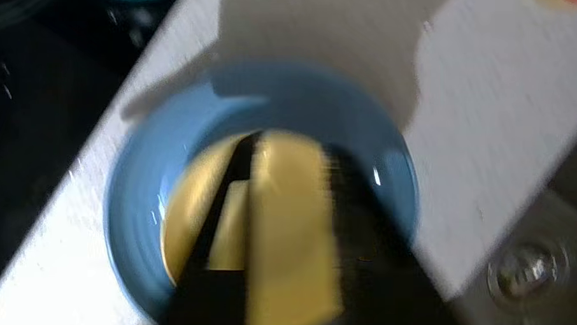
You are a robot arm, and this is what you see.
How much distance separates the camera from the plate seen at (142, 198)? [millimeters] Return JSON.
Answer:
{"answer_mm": 250}
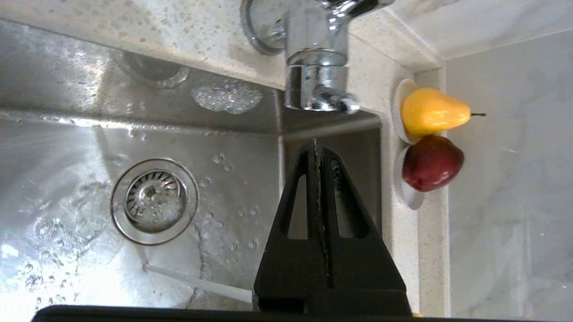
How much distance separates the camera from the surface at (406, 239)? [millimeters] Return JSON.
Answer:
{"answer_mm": 489}
